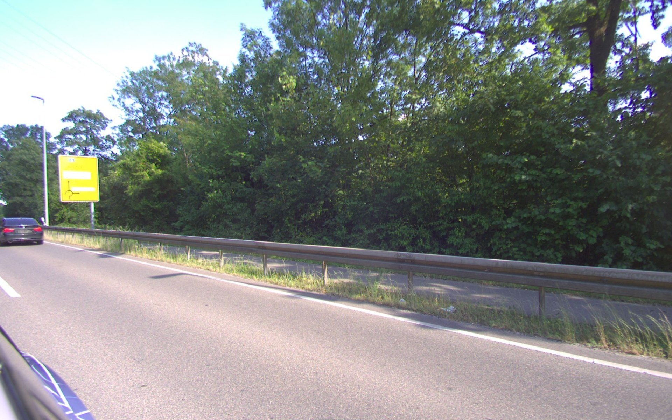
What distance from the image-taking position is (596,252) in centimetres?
754

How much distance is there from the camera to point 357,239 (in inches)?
434

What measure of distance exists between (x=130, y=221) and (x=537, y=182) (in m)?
23.1

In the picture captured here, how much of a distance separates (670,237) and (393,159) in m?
6.70

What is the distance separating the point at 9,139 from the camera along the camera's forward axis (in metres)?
79.8

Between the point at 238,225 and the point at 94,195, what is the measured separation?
19.1m

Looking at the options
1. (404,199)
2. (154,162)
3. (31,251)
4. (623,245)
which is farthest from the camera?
(154,162)

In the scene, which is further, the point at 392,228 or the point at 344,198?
the point at 344,198

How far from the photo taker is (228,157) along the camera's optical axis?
16321mm

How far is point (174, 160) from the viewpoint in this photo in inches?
904

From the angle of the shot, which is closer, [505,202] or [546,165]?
[546,165]

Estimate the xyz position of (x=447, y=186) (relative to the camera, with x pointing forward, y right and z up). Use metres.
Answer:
(8.52, 2.84, 0.54)

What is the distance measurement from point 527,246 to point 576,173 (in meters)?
2.24

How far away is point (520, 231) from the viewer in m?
8.05

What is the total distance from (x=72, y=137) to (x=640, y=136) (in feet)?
190

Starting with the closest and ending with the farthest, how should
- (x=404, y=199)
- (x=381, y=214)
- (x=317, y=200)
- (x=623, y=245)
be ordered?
(x=623, y=245), (x=404, y=199), (x=381, y=214), (x=317, y=200)

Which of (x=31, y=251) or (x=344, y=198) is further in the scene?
(x=31, y=251)

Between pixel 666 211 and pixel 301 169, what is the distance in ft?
33.8

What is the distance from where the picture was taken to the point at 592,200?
6.68 m

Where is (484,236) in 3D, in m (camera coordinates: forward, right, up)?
(10.00, 4.40, -0.76)

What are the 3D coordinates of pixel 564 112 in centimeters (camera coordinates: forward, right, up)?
(722, 484, 194)

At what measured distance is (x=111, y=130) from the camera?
1637 inches

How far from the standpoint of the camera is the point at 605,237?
671 centimetres
